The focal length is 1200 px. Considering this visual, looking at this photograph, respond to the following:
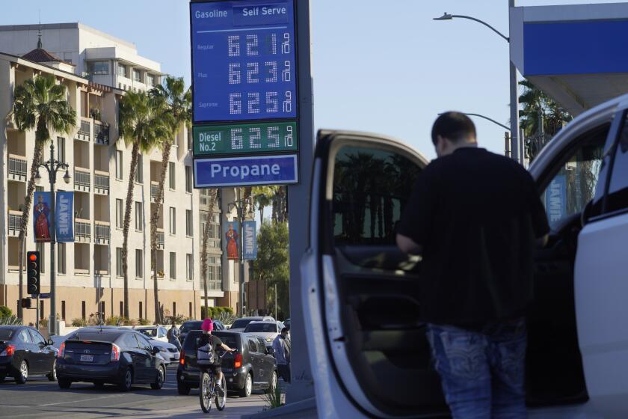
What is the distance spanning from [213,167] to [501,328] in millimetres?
12341

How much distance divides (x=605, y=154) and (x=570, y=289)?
0.65 m

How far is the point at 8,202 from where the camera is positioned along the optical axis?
6319cm

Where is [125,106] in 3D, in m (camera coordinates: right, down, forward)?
(-10.92, -5.97, 69.88)

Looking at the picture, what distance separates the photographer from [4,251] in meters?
61.5

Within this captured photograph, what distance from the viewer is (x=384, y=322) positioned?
5.35m

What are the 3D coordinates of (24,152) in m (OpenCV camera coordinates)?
(-15.26, -3.01, 63.38)

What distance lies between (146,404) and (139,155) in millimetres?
51566

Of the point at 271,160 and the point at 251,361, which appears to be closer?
the point at 271,160

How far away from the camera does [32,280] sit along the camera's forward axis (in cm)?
4344

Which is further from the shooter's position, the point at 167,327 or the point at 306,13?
the point at 167,327

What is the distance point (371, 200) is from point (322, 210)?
58 centimetres

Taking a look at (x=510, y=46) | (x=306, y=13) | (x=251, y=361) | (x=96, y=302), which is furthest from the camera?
(x=96, y=302)

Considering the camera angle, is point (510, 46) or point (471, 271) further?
point (510, 46)

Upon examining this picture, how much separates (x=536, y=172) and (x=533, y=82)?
1708cm

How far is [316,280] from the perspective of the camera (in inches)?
206

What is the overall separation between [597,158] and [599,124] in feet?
0.79

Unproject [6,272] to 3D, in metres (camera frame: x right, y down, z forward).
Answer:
(-15.83, 3.25, 61.94)

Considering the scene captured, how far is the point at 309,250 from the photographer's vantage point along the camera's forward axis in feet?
17.4

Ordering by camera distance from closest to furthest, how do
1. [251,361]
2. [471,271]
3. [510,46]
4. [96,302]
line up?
[471,271], [510,46], [251,361], [96,302]

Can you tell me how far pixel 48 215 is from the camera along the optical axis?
52094 mm

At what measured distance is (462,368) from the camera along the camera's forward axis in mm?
4957

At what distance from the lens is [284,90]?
1673 centimetres
